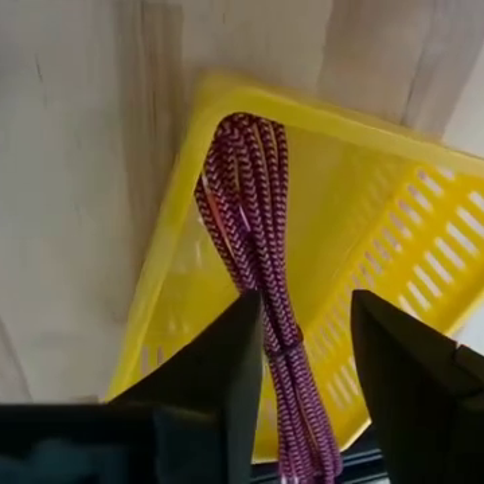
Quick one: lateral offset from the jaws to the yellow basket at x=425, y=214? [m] 0.046 m right, roughly.
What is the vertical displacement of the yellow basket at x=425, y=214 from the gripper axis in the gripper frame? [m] Shift 0.007 m up to line up.
